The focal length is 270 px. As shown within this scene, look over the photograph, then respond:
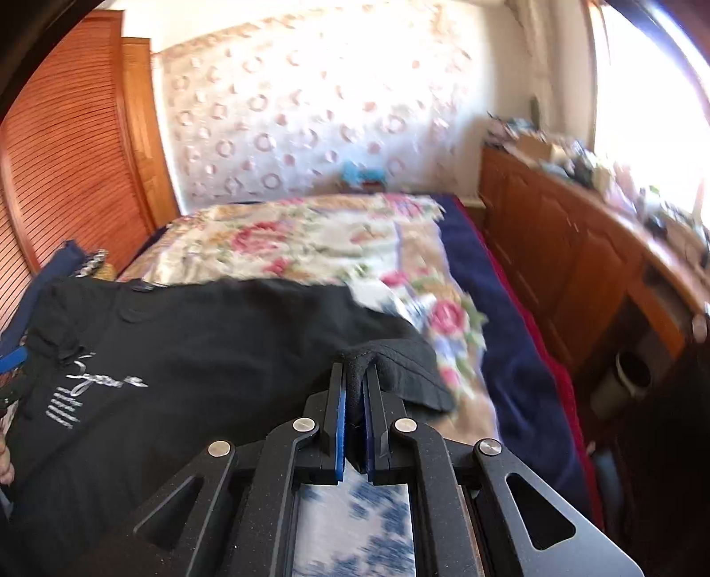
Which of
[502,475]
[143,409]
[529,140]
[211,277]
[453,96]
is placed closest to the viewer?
[502,475]

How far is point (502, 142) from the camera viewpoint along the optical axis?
4.439ft

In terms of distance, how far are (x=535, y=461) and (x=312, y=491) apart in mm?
447

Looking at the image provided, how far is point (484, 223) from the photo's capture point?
5.801 ft

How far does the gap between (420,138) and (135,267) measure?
183.2 centimetres

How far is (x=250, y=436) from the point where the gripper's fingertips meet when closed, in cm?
11.5

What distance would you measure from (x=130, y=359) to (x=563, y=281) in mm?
1415

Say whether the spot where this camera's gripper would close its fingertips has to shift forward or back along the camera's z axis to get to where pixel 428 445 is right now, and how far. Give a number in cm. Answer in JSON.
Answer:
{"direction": "back", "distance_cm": 6.2}

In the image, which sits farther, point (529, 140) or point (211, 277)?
point (529, 140)

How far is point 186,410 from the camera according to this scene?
0.207 meters

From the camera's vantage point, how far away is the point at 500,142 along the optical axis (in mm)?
1376

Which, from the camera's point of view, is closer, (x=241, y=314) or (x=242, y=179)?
(x=241, y=314)

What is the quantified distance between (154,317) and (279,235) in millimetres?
806

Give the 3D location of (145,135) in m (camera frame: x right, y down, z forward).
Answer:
(-1.562, -1.295, 1.382)

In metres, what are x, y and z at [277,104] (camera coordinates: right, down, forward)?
(-0.499, -1.375, 1.490)

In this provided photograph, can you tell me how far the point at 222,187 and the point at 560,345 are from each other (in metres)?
2.429

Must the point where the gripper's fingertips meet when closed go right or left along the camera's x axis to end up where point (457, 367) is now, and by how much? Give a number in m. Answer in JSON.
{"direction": "right", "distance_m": 0.220}

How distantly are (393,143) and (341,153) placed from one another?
1.203 ft

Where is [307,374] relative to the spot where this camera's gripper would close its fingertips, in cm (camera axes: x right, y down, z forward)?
(-3.7, 2.1, 9.8)

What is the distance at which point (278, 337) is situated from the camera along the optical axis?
267 millimetres

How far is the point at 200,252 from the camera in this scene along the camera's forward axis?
3.326 feet

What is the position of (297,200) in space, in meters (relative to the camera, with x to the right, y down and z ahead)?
(-0.261, -0.524, 1.308)

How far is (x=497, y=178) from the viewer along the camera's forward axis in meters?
1.483

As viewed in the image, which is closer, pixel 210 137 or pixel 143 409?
pixel 143 409

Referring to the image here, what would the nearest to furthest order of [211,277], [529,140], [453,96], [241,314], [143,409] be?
[143,409] → [241,314] → [211,277] → [529,140] → [453,96]

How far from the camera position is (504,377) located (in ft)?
1.682

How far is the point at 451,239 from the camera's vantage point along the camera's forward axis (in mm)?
961
